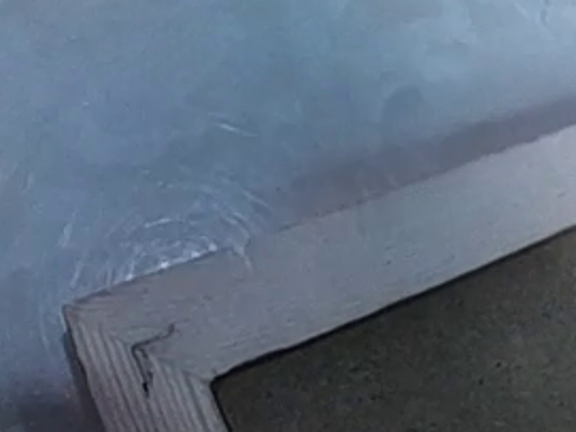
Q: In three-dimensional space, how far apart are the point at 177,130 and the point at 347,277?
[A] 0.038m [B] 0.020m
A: A
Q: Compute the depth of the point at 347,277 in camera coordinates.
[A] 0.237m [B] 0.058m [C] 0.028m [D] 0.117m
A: D
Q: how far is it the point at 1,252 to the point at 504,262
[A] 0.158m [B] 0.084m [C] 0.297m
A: B
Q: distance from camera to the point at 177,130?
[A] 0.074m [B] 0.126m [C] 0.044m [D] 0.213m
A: B
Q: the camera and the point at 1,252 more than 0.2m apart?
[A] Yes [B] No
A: B
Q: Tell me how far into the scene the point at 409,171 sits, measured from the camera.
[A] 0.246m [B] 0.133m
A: B
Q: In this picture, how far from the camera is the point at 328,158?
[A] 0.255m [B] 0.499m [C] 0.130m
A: C
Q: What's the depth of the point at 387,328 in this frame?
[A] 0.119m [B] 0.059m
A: A
